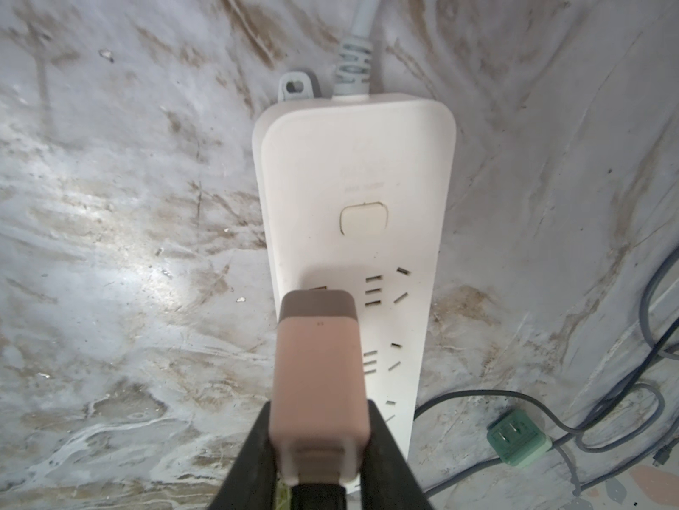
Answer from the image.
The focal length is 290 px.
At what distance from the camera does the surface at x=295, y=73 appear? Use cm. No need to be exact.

From where the picture was taken, the surface at x=295, y=73 is about 11 cm away.

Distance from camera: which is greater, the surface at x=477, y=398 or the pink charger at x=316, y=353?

Between the surface at x=477, y=398 and the pink charger at x=316, y=353, the more distant from the lens is the surface at x=477, y=398.

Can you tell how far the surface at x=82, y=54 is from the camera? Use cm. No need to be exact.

From where the picture was taken, the surface at x=82, y=54 is about 9 cm away.

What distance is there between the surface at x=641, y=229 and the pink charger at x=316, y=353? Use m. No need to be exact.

Between the surface at x=641, y=229 and the pink charger at x=316, y=353, the distance is 0.26 m.

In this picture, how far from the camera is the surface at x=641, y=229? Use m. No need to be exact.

The range from the camera to the surface at x=641, y=229 is 0.22 m.

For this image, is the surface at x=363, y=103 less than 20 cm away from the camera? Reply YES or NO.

YES

